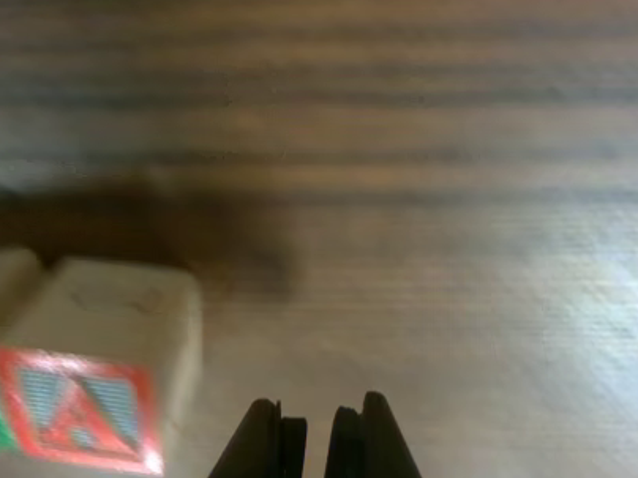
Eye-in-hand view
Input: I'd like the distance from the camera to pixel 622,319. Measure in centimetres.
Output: 11.4
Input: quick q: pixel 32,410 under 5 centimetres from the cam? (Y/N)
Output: N
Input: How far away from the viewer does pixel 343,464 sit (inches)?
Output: 3.0
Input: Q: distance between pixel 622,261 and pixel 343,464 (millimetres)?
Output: 71
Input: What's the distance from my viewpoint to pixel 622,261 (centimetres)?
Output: 10.7
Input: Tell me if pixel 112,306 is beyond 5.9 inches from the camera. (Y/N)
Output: N
